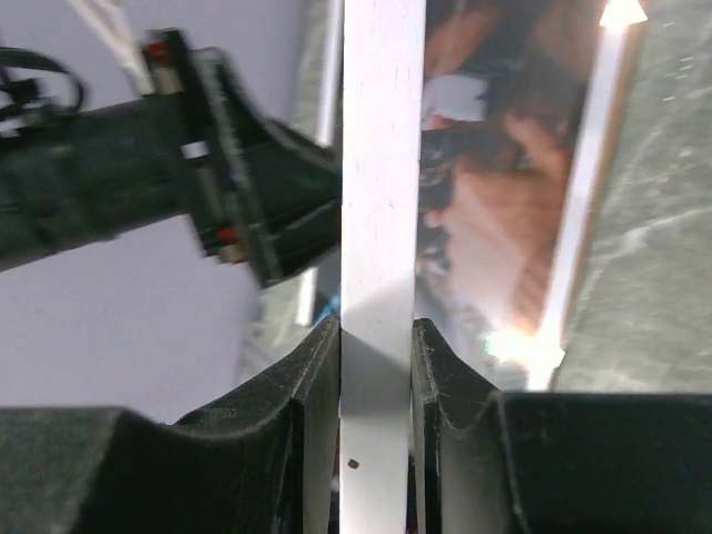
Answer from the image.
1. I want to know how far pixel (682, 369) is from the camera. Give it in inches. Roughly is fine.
I'd estimate 12 inches.
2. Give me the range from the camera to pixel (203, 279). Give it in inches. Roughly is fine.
Its depth is about 23 inches.
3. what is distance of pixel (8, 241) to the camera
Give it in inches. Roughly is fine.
Roughly 8 inches.
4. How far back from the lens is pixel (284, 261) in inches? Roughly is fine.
9 inches.
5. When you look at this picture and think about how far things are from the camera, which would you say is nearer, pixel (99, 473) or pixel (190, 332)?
Pretty sure it's pixel (99, 473).
